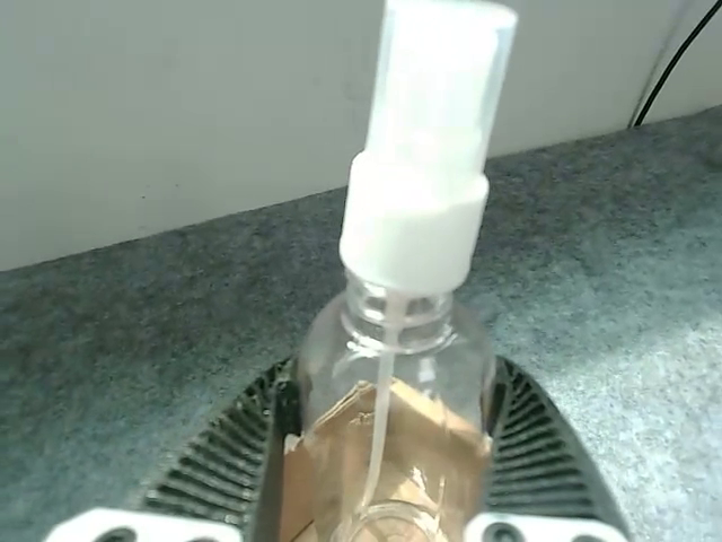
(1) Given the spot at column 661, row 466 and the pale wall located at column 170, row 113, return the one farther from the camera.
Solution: pale wall located at column 170, row 113
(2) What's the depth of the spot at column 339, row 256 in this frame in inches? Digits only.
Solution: 10.0
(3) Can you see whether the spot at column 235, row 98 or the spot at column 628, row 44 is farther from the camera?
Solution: spot at column 628, row 44
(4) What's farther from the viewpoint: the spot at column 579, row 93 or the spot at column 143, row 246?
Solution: spot at column 579, row 93
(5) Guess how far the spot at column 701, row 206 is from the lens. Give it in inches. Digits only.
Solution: 10.8
